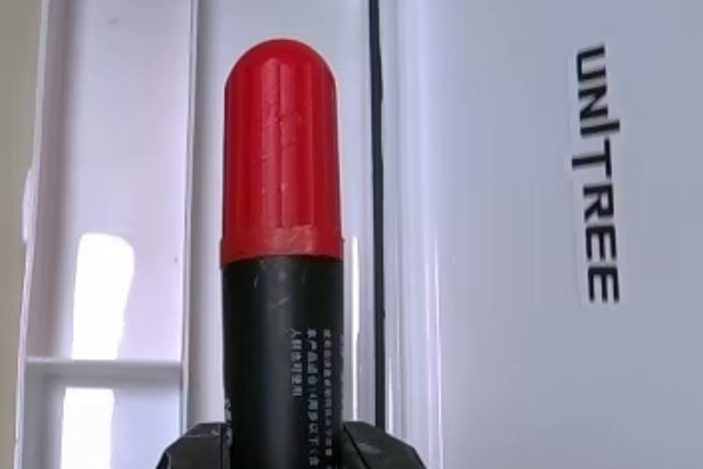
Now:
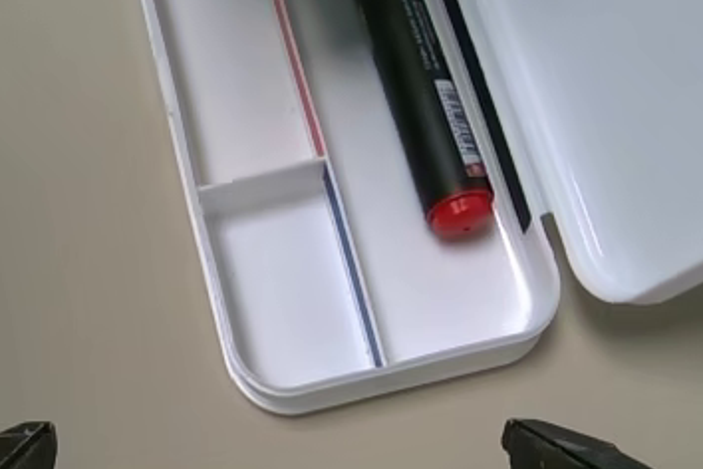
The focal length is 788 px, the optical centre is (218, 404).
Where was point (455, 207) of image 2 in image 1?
hidden
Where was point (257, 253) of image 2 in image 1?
[83, 442]
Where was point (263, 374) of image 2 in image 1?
out of view
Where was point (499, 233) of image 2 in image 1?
out of view
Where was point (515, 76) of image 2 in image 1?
[418, 325]
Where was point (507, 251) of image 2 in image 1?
out of view
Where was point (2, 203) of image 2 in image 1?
out of view
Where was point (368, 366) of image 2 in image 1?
out of view
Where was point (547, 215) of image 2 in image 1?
out of view
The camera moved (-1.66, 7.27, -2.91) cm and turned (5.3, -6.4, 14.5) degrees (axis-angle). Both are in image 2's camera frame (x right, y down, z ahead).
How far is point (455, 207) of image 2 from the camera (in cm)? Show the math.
In image 1: hidden, so can't triangulate
Estimated depth ≈ 20.4 cm
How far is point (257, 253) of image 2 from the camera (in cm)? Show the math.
In image 1: (83, 442)
Lens distortion: small
Corrected for the turn = (83, 442) rotated by (-5.3, 6.4, -14.5) degrees = (193, 536)
Shift in y = 536 - 253 = 283 px
Pixels from centre = 536 - 404 = 132 px
Depth = (focal length * move down - pixels from centre * move ahead) / shift = (788 * 7.27 - 132 * (-2.91)) / 283 = (5728.76 - (-384.12)) / 283 = 6112.88 / 283 = 21.6 cm
